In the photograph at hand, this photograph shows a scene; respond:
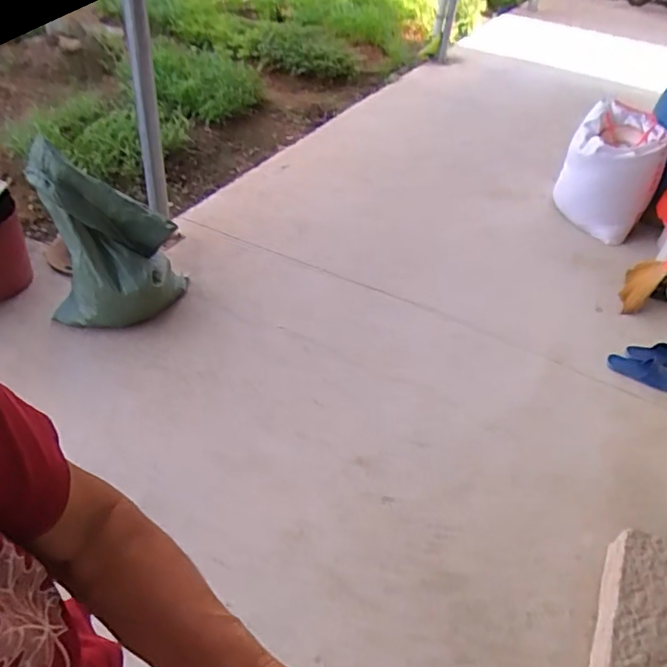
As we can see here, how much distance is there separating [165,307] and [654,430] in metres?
1.747

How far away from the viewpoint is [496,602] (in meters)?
1.306

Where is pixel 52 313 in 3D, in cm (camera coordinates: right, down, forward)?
(-95.4, -6.9, 184.2)

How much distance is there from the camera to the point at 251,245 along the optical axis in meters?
2.302

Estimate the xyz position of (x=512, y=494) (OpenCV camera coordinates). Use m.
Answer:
(0.504, 0.452, 1.523)

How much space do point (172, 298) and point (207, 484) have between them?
2.729 ft

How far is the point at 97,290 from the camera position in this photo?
176.8 centimetres

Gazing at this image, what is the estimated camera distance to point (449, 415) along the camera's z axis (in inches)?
67.15

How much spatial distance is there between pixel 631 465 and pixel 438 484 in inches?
24.78

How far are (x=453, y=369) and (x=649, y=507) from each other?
26.93 inches

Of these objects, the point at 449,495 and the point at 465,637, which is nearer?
the point at 465,637

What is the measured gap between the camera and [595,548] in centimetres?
144.8

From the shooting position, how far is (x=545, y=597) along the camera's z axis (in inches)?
51.90

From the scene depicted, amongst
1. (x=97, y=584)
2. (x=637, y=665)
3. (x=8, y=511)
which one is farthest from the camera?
(x=637, y=665)

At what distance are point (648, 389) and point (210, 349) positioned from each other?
1.540 m

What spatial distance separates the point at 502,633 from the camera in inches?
50.33

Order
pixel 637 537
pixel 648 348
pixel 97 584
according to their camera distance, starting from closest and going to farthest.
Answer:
pixel 97 584 < pixel 637 537 < pixel 648 348

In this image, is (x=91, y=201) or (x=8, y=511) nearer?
(x=8, y=511)

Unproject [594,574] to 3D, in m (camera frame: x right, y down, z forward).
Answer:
(0.668, 0.617, 1.384)

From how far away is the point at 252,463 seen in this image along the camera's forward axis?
60.72 inches

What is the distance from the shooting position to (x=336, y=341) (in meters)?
1.927

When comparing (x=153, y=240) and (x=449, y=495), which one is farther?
(x=153, y=240)

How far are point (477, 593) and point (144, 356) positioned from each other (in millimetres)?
1220
